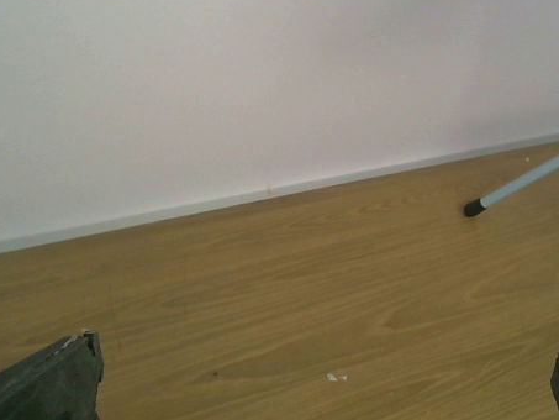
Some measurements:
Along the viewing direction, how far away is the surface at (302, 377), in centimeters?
43.7 centimeters.
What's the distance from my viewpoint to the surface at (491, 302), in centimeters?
51.1 centimeters.
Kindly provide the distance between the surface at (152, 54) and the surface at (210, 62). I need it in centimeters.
6.1 centimeters.
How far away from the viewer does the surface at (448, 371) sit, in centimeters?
44.6 centimeters.
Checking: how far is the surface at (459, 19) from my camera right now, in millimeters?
605 millimeters.
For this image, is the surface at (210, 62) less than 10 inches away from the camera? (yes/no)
No.
